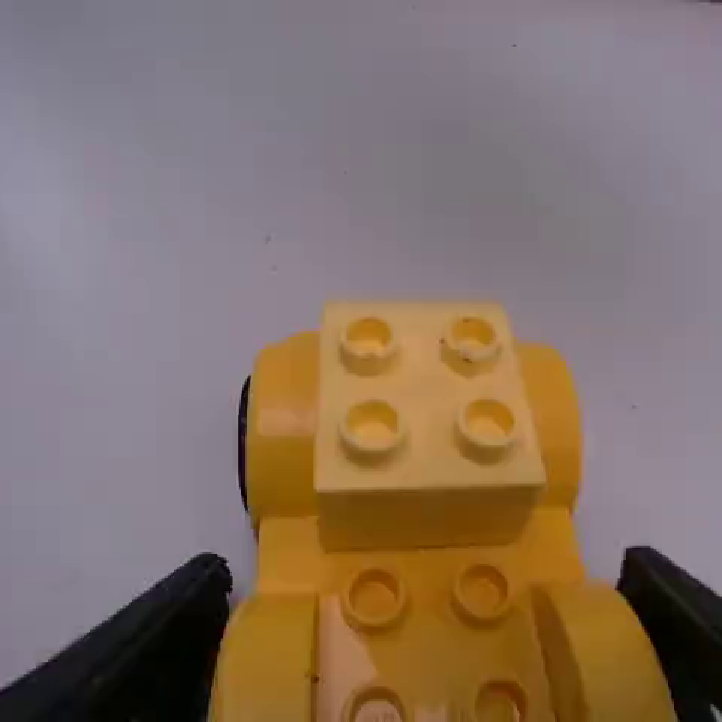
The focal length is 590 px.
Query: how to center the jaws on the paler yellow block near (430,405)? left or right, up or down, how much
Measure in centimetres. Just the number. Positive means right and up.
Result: +0.0, +2.9
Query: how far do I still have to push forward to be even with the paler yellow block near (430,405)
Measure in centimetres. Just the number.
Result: 0.7
